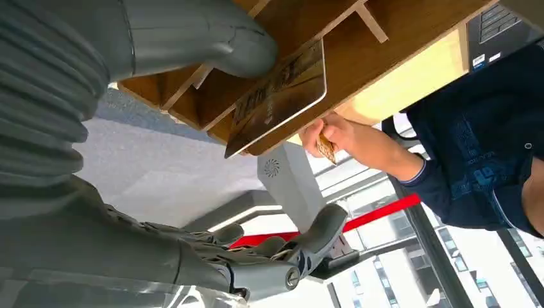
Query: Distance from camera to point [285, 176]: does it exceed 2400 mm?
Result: Nope
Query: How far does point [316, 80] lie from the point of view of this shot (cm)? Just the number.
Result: 9.9
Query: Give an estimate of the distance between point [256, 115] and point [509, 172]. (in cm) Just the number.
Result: 56.2
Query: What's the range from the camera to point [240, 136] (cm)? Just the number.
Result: 12.1
